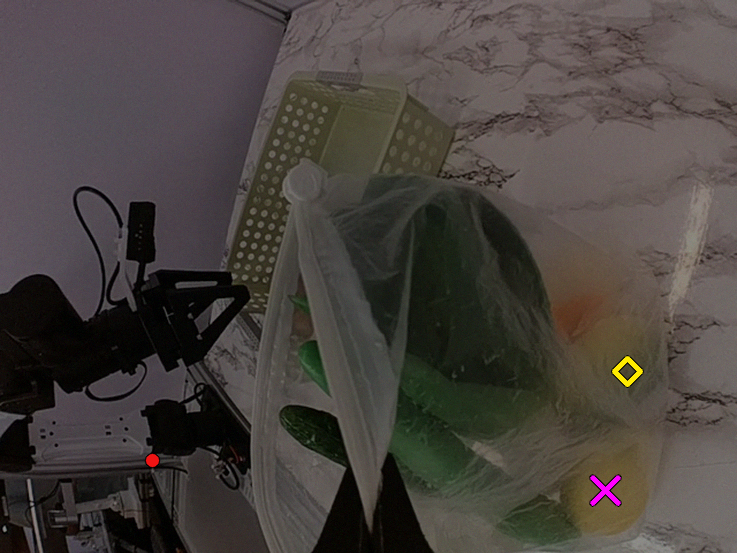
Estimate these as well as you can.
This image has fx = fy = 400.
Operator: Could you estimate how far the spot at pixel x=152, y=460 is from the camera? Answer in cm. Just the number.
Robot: 76.7
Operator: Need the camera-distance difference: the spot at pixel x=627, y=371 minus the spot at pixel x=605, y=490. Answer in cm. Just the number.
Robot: 3.1
